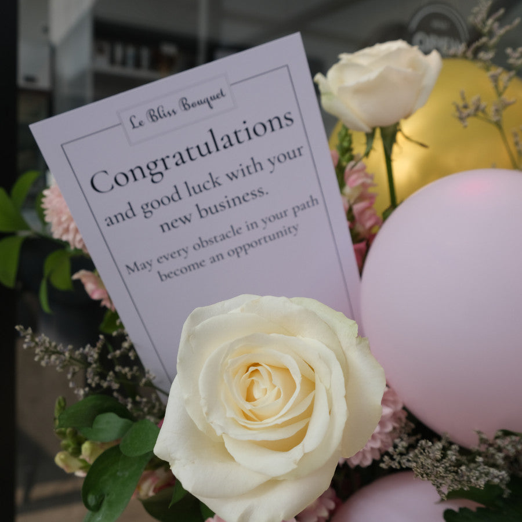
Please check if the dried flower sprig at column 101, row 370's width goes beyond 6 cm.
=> nope
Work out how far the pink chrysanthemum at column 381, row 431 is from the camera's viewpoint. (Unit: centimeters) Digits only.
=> 40.6
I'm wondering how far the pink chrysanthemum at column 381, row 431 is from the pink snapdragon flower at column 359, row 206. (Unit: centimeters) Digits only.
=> 13.3
